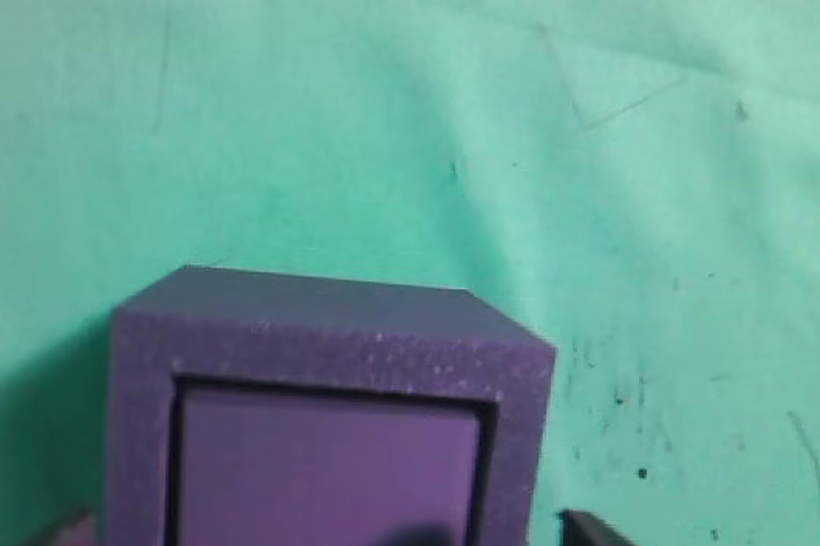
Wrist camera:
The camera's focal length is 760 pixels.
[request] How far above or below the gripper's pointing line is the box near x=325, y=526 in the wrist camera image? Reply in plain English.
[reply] In the gripper's frame, the box near x=325, y=526 sits relative to its pointing line, up or down, at 0.02 m down.
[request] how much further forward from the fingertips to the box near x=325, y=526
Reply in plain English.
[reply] Along the gripper's pointing direction, the box near x=325, y=526 lies ahead of the fingertips by 0.02 m.
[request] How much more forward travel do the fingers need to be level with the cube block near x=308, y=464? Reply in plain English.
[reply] Depth-wise, along the approach, the cube block near x=308, y=464 lies in front of the fingers by 0.02 m.
